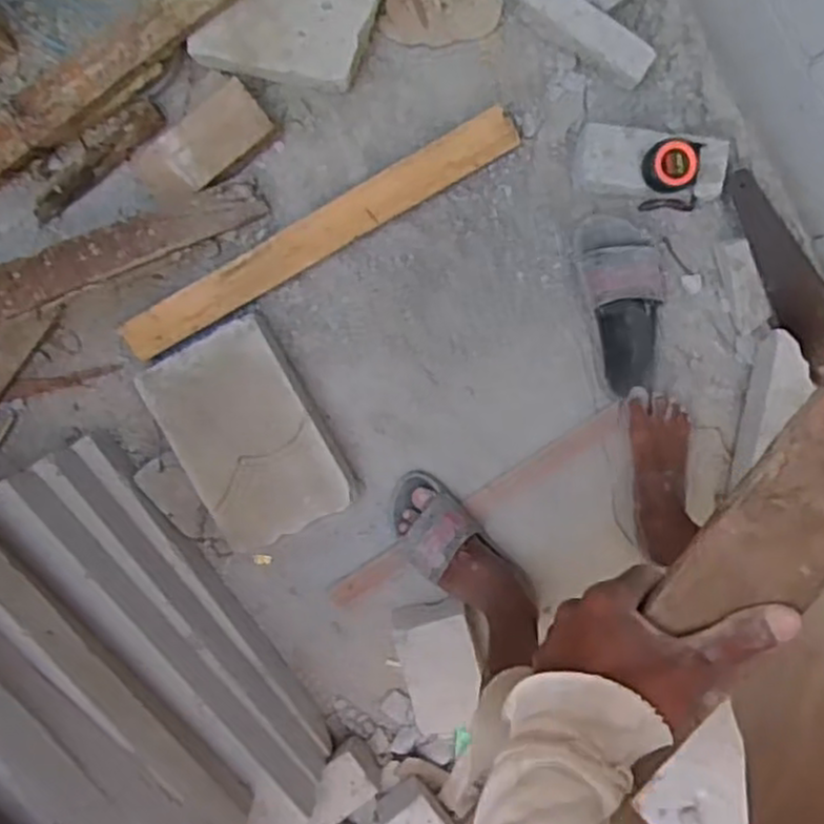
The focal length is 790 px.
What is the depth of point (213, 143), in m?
1.137
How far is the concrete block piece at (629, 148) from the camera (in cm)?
113.5
